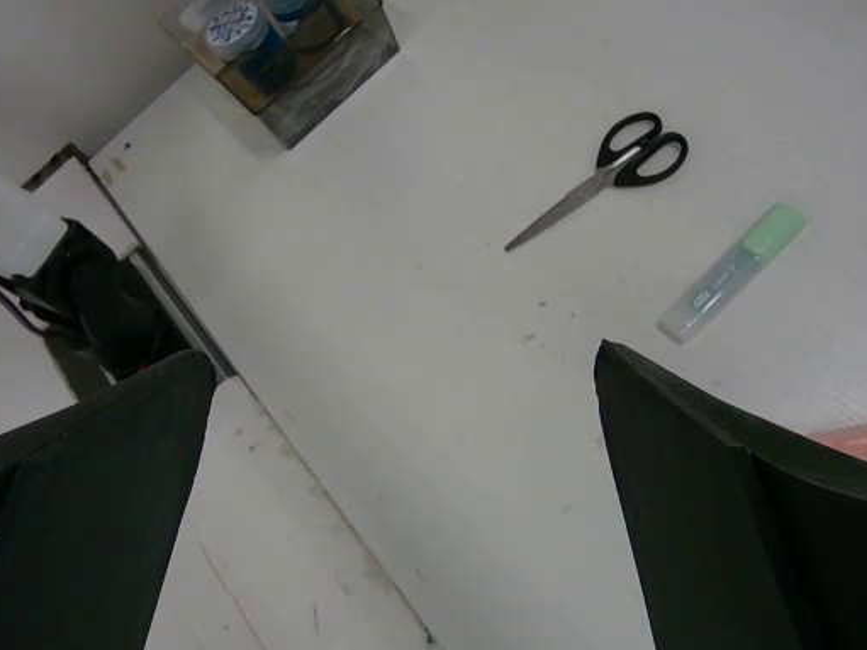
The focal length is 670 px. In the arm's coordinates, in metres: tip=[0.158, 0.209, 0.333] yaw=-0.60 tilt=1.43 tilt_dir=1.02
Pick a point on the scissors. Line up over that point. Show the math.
Scissors: at (616, 163)
Where the gripper would land: (593, 562)
Error right in the picture ≈ 0.056 m
Error up in the picture ≈ 0.279 m
Picture right, in the arm's axes = (cos(yaw), sin(yaw)) = (cos(-0.60), sin(-0.60)) = (0.825, -0.565)
Picture up, in the arm's axes = (-sin(yaw), cos(yaw)) = (0.565, 0.825)
Move = error right · picture right + error up · picture up = 0.056 · (0.825, -0.565) + 0.279 · (0.565, 0.825) = (0.204, 0.199) m
New position = tip + move = (0.158, 0.209) + (0.204, 0.199) = (0.362, 0.408) m
Length of the move = √(0.204² + 0.199²) = 0.285 m
Lined up already (within 0.02 m)? 0.285 ≥ 0.02, so no
